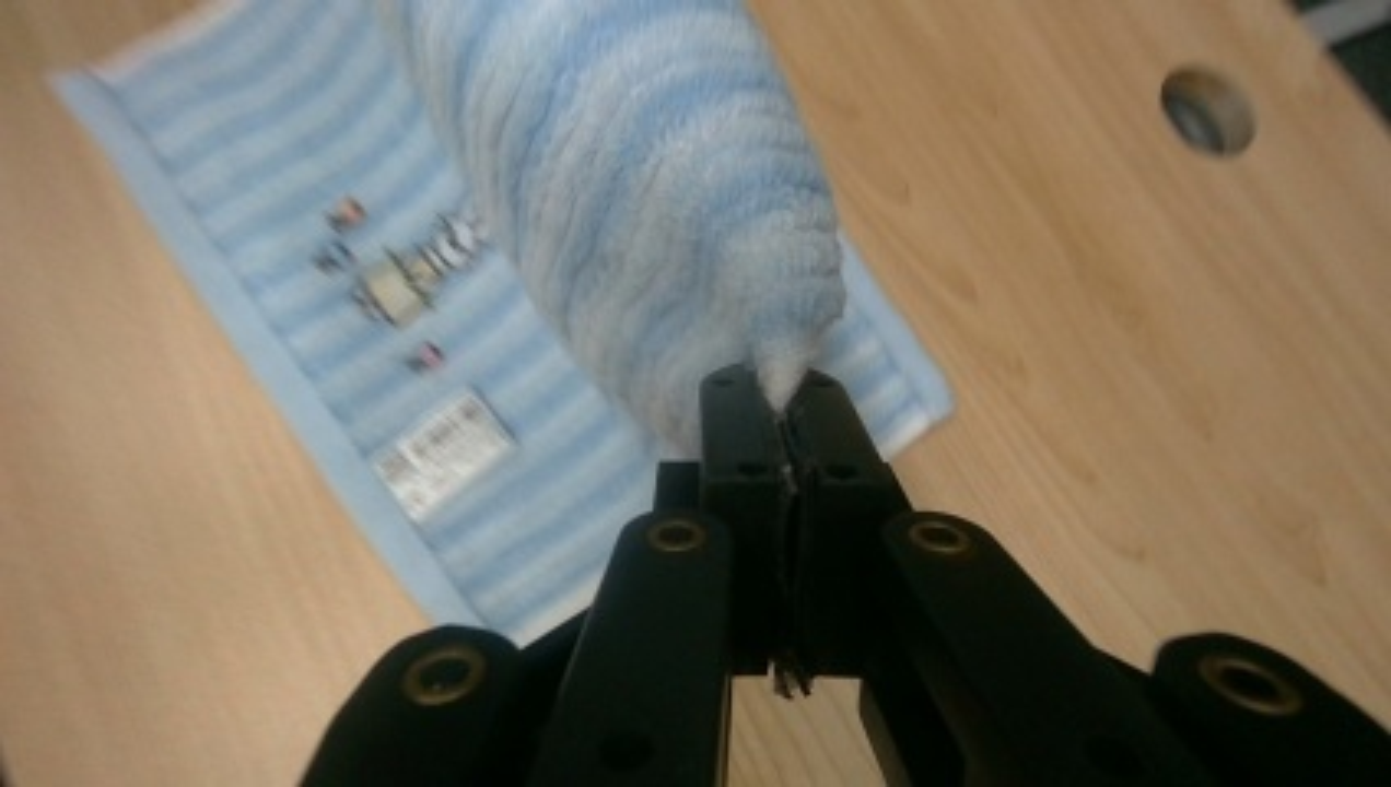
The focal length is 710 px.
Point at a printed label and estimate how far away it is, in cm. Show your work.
Position in the image: (444, 444)
Edge pixels: (391, 494), (492, 414)
Size in the image = √((492 − 391)² + (494 − 414)²) = 129 px
Physical size ≈ 4.2 cm
Distance = focal length × physical size / size in the image = 710 × 4.2 / 129 = 23.1 cm
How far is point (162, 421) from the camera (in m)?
0.23
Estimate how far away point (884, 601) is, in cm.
7.3
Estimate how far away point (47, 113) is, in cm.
24.9
